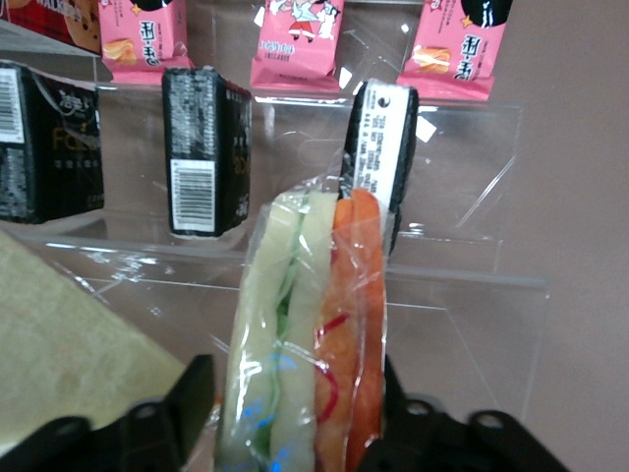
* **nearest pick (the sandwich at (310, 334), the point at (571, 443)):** The sandwich at (310, 334)
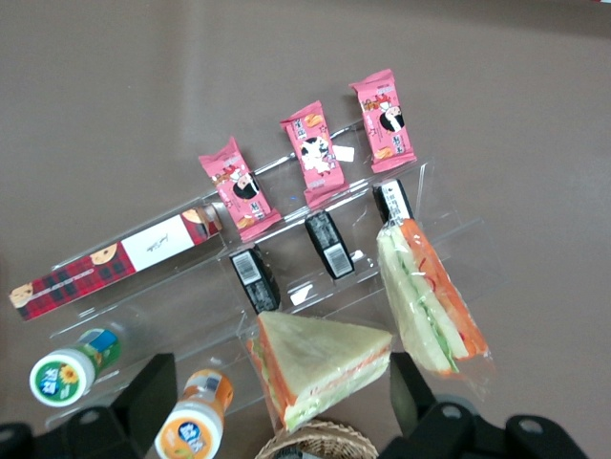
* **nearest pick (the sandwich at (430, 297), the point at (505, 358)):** The sandwich at (430, 297)
